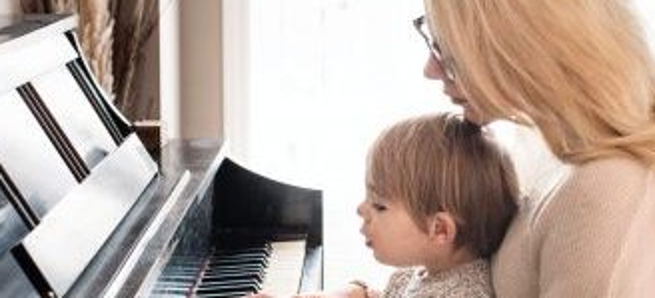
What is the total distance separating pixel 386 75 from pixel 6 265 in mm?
2410

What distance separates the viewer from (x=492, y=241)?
2030 millimetres

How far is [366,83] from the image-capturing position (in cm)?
405

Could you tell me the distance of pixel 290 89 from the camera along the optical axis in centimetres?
405

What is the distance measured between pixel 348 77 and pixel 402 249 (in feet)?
6.73

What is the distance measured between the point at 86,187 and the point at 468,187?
51 cm

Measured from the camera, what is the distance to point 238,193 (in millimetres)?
2708

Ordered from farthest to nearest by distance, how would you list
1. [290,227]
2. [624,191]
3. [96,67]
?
[96,67]
[290,227]
[624,191]

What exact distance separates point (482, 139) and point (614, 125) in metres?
0.24

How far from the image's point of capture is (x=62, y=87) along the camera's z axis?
225cm

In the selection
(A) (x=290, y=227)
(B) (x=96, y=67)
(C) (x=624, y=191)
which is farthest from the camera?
(B) (x=96, y=67)

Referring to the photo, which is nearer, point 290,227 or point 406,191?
point 406,191

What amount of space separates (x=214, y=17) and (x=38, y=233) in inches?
94.8

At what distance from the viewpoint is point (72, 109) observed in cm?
223

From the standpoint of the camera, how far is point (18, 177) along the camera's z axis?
1868mm

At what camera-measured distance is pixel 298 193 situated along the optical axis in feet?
8.77

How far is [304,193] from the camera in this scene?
8.76ft

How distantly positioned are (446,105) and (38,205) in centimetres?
242

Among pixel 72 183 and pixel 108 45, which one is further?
pixel 108 45

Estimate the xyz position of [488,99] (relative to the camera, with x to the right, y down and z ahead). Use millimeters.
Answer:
(206, -64, 1882)

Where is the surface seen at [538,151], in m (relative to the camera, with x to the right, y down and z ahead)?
(0.31, 0.00, 2.19)

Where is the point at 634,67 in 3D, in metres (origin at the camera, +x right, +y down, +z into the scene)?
(0.39, -0.10, 1.87)

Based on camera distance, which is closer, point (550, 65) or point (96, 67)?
point (550, 65)
